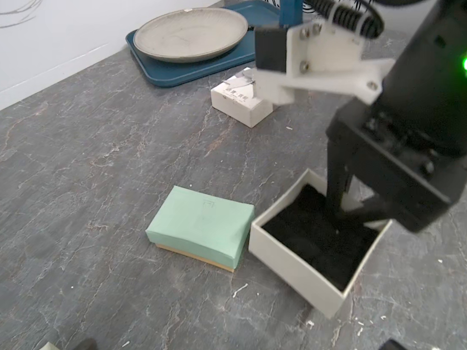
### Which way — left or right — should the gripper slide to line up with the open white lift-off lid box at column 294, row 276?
right

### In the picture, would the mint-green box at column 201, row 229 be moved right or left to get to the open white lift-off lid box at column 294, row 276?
right

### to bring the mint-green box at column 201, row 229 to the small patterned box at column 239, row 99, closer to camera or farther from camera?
farther

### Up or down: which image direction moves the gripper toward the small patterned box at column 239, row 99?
up

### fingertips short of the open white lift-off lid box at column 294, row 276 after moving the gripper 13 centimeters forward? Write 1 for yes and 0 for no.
0

